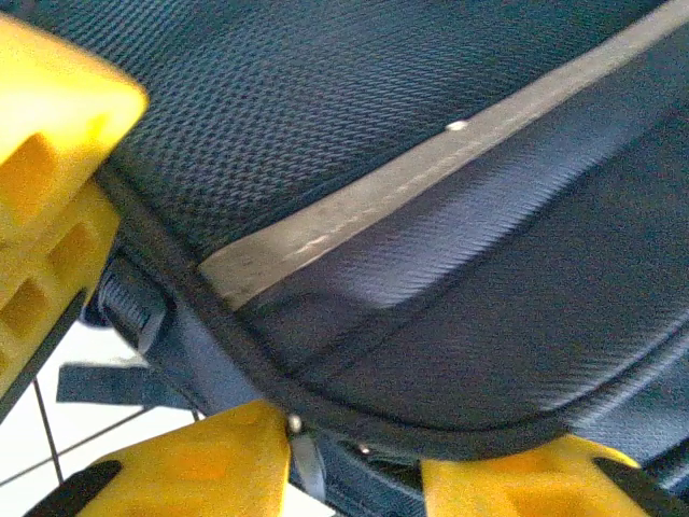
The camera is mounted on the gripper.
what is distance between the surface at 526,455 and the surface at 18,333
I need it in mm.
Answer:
87
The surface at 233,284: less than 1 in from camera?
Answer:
No.
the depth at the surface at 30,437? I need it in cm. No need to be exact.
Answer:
28
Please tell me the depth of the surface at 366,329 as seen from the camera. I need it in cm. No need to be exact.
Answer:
7
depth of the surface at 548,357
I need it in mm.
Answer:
73
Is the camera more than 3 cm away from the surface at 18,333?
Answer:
Yes.
